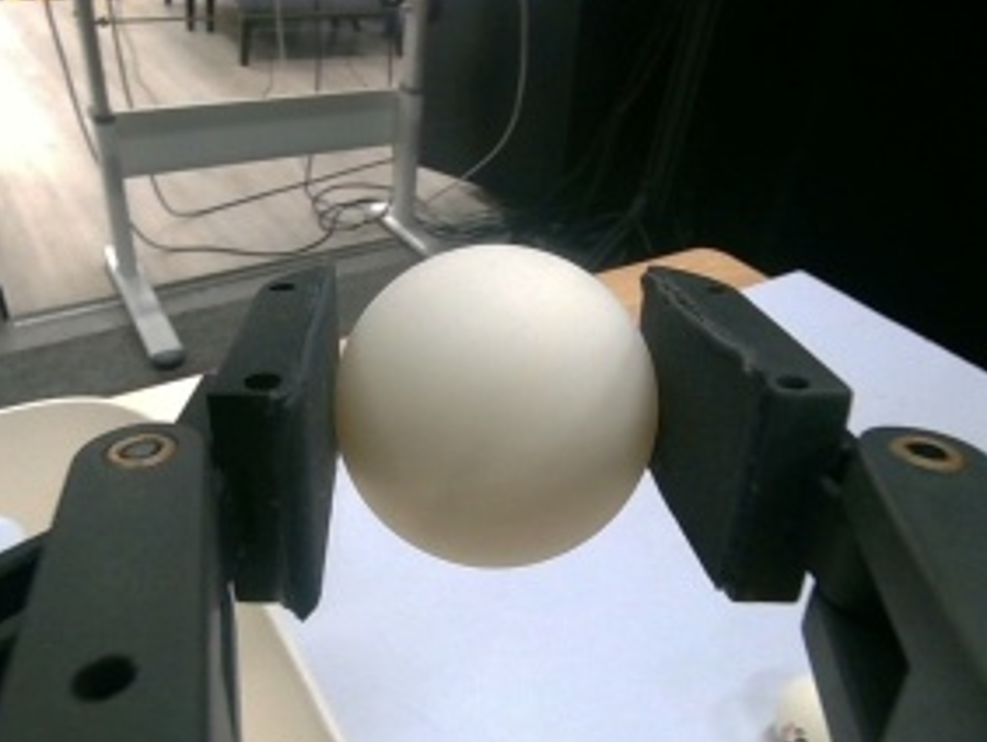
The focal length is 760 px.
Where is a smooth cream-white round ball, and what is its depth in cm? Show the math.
Position in the image: (495, 369)
Edge pixels: (497, 246), (497, 565)
Apparent size = 565 - 246 = 319 px
Physical size ~ 4.5 cm
Depth = focal length * physical size / apparent size = 760 * 4.5 / 319 = 10.7 cm
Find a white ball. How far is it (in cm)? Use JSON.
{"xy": [803, 736], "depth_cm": 29.7}
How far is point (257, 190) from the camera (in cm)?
239.6
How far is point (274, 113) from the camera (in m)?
1.810
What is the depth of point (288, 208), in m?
2.308
